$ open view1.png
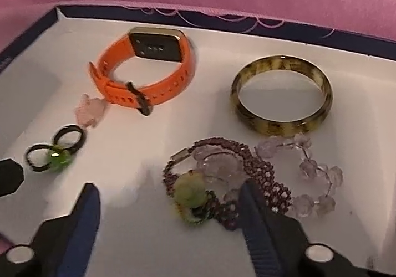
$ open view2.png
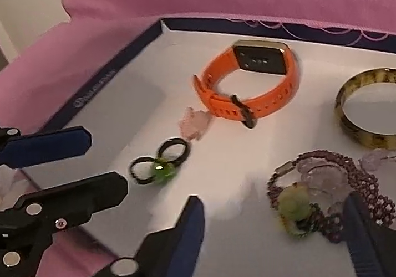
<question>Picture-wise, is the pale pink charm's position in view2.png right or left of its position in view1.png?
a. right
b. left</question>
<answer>a</answer>
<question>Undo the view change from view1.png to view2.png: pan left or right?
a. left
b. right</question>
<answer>b</answer>
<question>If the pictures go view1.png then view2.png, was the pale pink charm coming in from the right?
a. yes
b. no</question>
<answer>b</answer>
